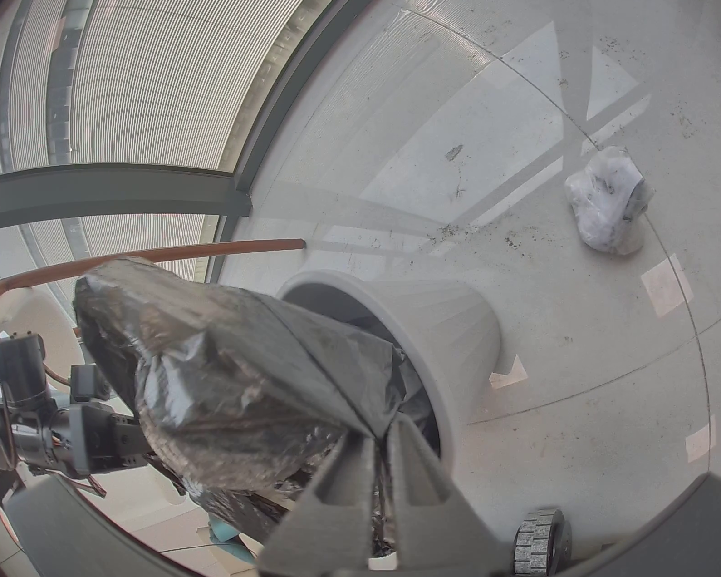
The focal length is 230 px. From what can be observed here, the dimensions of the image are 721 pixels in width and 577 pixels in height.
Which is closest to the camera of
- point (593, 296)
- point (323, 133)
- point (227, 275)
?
point (593, 296)

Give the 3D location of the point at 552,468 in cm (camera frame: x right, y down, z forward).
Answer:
(29.4, 28.3, 23.3)

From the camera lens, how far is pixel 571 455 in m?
0.21

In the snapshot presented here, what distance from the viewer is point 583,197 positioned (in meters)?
0.18

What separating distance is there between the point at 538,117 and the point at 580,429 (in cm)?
44.4

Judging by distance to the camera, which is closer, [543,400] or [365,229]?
[543,400]

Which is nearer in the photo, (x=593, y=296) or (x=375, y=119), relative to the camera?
(x=593, y=296)

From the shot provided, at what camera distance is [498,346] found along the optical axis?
0.28 m

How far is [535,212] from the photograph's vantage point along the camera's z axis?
249mm

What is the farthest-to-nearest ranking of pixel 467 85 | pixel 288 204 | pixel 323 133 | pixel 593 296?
pixel 288 204 > pixel 323 133 > pixel 467 85 > pixel 593 296

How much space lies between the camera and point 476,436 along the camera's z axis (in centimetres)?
32.9

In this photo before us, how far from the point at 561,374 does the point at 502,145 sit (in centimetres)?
33.0

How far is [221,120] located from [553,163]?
35.86 inches

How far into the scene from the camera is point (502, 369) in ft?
0.97

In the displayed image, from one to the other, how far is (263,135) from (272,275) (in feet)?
1.53

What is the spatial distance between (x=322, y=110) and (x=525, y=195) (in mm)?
538

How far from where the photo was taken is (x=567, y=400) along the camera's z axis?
0.23m

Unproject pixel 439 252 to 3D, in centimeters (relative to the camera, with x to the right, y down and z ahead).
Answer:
(12.5, -5.7, 35.4)

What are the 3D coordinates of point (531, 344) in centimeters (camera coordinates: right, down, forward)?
(23.3, 7.6, 26.6)

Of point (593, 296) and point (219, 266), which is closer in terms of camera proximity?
point (593, 296)

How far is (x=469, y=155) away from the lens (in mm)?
301

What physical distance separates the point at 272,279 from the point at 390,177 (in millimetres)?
523

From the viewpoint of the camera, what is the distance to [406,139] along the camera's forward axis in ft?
1.22
